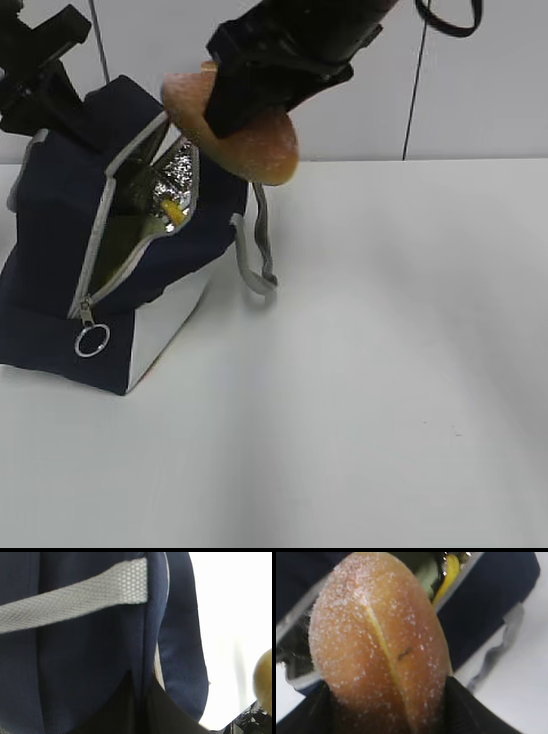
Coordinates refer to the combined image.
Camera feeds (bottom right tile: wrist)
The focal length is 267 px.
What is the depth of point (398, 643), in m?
0.095
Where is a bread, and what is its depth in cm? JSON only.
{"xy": [381, 660], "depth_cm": 9.4}
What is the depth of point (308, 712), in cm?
8.8
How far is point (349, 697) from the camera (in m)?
0.099
